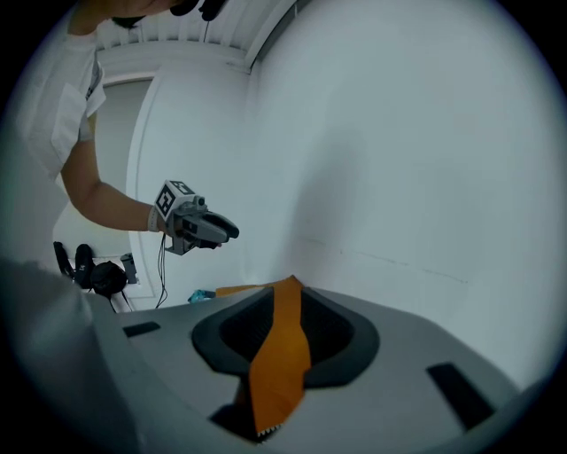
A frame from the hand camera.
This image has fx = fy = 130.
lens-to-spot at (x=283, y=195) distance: 649 millimeters
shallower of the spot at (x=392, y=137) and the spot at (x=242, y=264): the spot at (x=392, y=137)
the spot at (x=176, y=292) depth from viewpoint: 895 millimeters
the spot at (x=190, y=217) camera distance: 237 millimeters
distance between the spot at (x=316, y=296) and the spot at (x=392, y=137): 379 millimeters
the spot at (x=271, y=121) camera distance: 729 millimeters
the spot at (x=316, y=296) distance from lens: 90 millimeters
